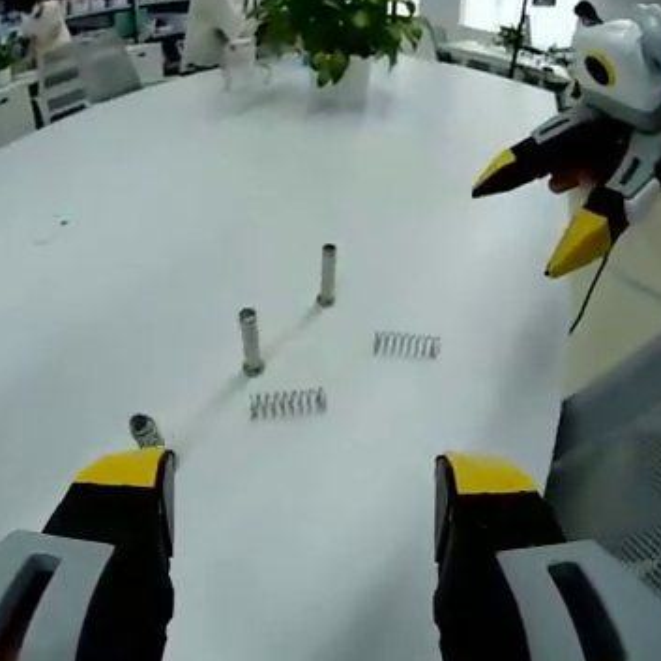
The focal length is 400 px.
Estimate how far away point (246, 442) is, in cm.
24.2
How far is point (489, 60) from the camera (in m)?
2.773
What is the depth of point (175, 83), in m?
1.116
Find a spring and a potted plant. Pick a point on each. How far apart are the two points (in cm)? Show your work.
Spring: pixel (287, 403), depth ≈ 26.8 cm
Potted plant: pixel (345, 25), depth ≈ 69.0 cm
Difference across the image ≈ 60.7 cm
Depth difference = 69.0 − 26.8 = 42.2 cm
Distance = √(difference across the image² + depth difference²) = √(60.7² + 42.2²) = 73.9 cm
